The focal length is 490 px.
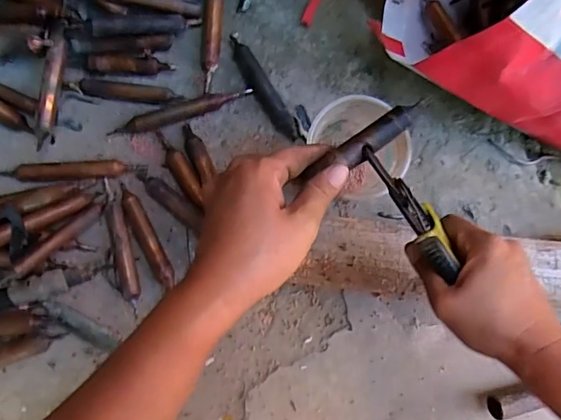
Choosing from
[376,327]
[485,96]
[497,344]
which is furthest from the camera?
[376,327]

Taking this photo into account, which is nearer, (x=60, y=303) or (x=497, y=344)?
(x=497, y=344)

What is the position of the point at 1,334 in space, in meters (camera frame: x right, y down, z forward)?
(-0.271, 0.121, 0.485)

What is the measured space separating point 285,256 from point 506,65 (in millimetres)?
289

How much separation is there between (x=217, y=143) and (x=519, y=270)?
0.34m

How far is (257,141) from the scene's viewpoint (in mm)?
548

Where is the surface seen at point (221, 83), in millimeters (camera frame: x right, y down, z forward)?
(-65, -142, 550)

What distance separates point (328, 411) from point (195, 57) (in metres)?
0.41

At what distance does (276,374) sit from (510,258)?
27.8cm

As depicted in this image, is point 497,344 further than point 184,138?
No

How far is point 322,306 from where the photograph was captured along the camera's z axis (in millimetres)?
532

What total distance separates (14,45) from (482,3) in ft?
1.60

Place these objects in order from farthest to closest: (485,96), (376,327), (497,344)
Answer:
(376,327) > (485,96) > (497,344)

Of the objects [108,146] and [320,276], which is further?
[108,146]

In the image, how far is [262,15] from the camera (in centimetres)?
55.4

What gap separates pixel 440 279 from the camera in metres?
0.36

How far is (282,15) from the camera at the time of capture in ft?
1.82

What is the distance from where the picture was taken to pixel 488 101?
48.5cm

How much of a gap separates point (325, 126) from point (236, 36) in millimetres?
173

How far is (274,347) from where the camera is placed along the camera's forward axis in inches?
20.59

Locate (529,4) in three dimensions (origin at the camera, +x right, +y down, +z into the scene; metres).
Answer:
(0.194, -0.160, 0.375)

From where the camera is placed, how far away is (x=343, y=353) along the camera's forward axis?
1.716 feet

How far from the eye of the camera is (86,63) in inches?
21.02
